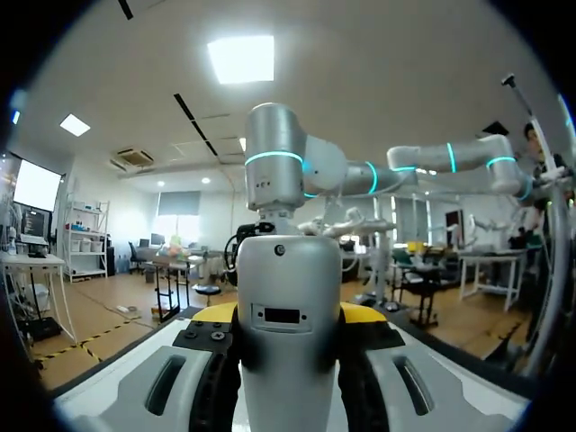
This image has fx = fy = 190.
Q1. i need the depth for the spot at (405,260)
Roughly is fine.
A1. 201 centimeters

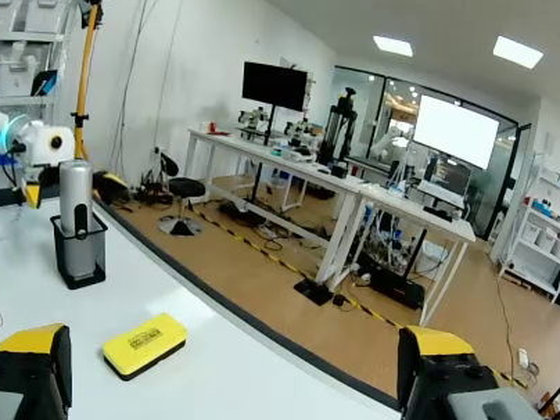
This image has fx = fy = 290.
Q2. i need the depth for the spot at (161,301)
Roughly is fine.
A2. 41 centimeters

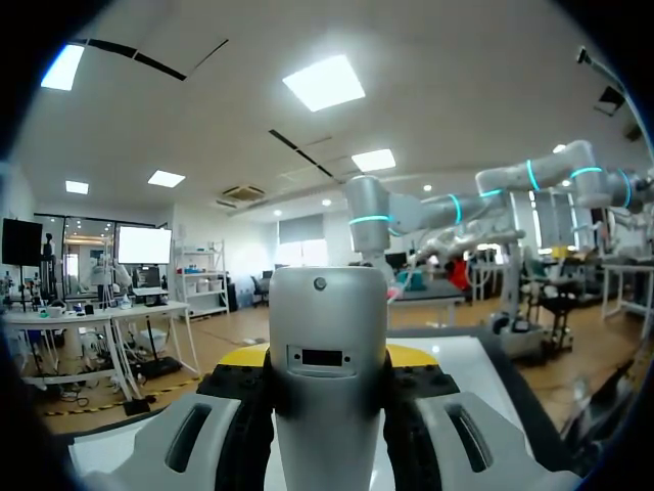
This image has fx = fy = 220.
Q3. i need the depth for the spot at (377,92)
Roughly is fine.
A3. 169 centimeters

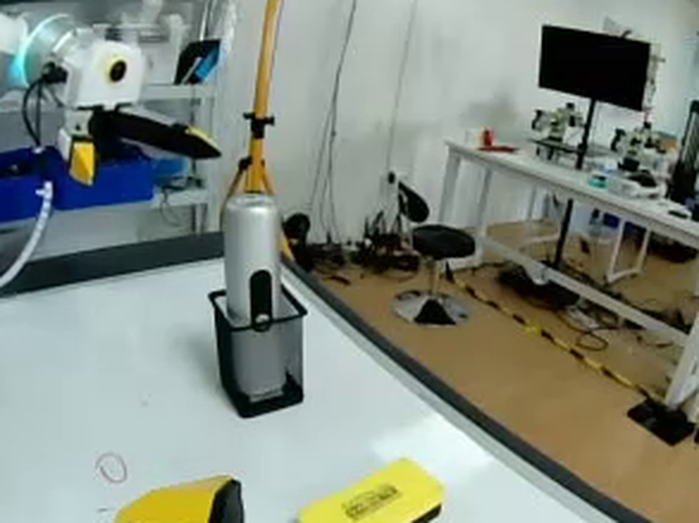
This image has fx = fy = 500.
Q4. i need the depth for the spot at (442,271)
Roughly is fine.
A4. 278 centimeters

